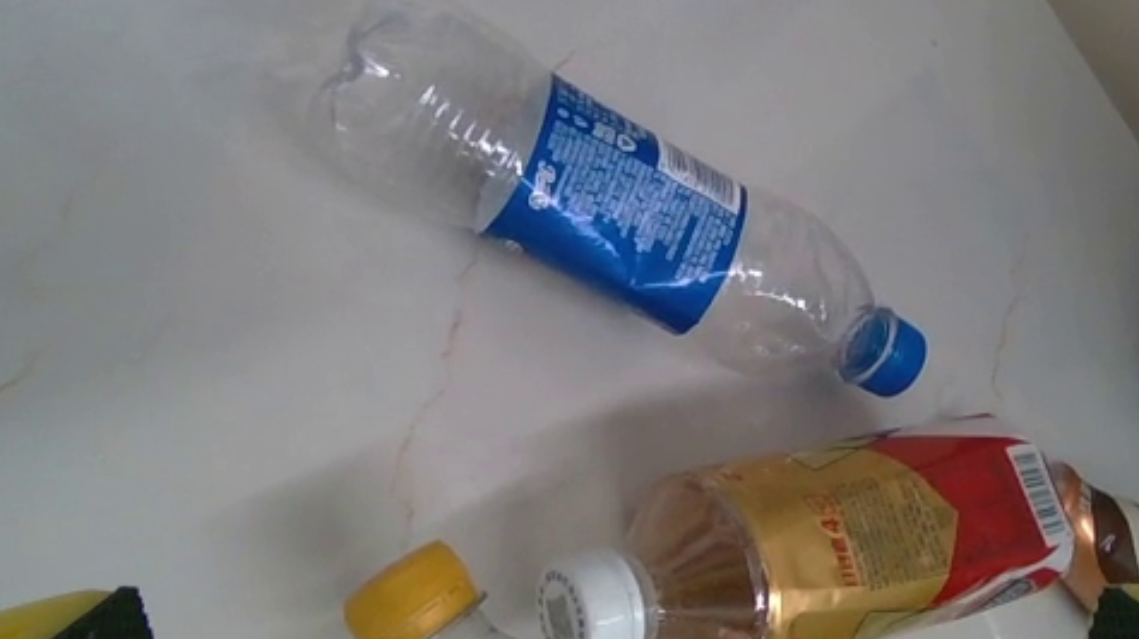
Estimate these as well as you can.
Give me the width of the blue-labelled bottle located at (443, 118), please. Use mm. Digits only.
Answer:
53
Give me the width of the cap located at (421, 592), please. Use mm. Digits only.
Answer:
19
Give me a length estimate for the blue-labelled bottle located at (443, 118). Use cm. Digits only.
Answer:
22.6
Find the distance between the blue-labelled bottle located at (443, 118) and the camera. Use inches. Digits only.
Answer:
11.2
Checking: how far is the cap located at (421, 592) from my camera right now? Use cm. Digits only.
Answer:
21.9
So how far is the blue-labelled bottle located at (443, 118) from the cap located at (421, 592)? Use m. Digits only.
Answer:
0.138
